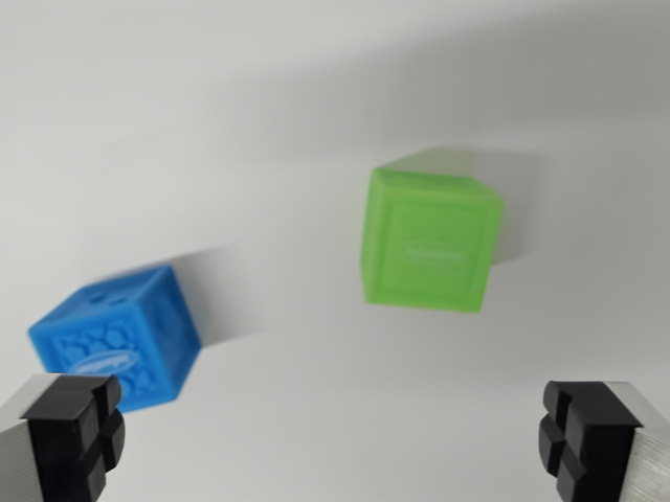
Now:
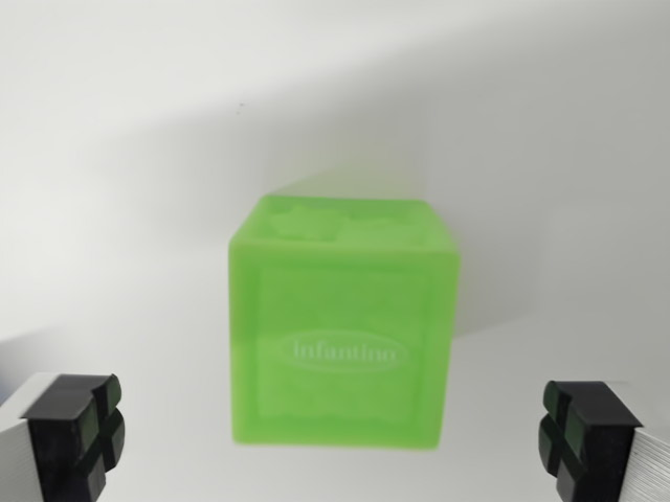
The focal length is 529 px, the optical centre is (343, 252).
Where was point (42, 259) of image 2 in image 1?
[231, 199]
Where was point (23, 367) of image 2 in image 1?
[206, 269]
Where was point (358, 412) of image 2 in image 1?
[437, 288]
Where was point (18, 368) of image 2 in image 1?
[203, 269]
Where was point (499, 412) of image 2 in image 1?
[506, 318]
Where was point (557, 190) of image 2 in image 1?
[552, 177]
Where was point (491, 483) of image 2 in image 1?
[497, 367]
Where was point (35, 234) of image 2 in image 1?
[229, 183]
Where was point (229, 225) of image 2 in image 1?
[350, 185]
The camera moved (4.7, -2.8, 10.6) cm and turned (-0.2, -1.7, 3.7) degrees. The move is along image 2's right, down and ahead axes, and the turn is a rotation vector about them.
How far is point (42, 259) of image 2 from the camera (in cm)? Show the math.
In image 1: (231, 199)
Lens distortion: small
Without the rotation = (231, 199) rotated by (0.2, 1.7, -3.7) degrees = (244, 204)
Shift in x = 244 − 42 = 202 px
Pixels from centre = 244 − 343 = -99 px
Depth = (focal length × move right − pixels from centre × move ahead) / shift = (529 × 4.7 − (-99) × 10.6) / 202 = (2486.3 − (-1049.4)) / 202 = 3535.7 / 202 = 17.5 cm
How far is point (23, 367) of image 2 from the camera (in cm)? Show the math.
In image 1: (206, 269)
Lens distortion: small
Without the rotation = (206, 269) rotated by (0.2, 1.7, -3.7) degrees = (224, 275)
Shift in x = 224 − 23 = 201 px
Pixels from centre = 224 − 343 = -119 px
Depth = (focal length × move right − pixels from centre × move ahead) / shift = (529 × 4.7 − (-119) × 10.6) / 201 = (2486.3 − (-1261.4)) / 201 = 3747.7 / 201 = 18.6 cm
